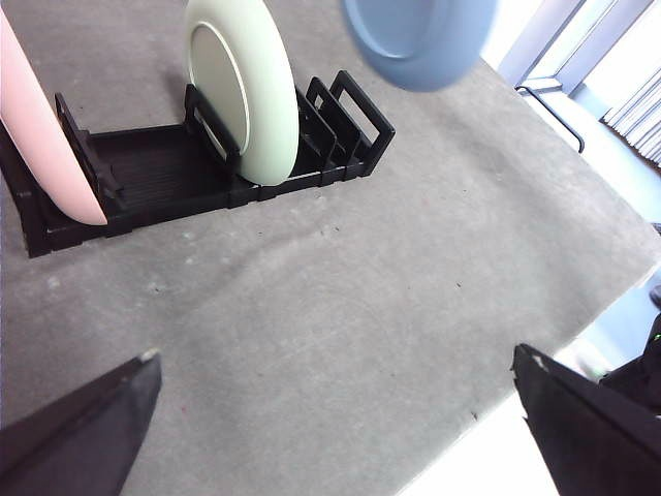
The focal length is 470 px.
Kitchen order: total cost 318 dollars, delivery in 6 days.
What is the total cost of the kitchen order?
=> The total cost of the kitchen order is 318 dollars.
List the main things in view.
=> pink plate, pale green plate, blue dish, black rack, grey tabletop, dark gripper fingers
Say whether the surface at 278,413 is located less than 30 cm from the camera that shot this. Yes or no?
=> no
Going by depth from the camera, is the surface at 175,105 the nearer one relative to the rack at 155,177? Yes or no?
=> no
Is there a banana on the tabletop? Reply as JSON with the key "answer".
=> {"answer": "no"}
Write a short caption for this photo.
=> Pastel dishes and a black rack on a grey table
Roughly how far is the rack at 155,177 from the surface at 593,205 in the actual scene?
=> 73.1 cm
